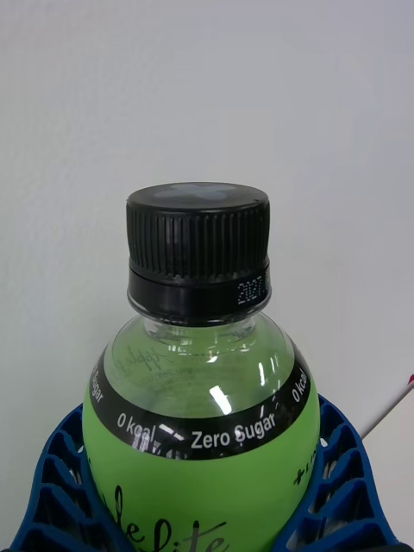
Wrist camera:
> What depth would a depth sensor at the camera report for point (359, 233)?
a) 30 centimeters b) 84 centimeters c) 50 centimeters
a
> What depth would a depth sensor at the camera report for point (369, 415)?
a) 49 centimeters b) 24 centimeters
a
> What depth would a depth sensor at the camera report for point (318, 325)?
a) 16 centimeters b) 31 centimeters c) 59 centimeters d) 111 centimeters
b
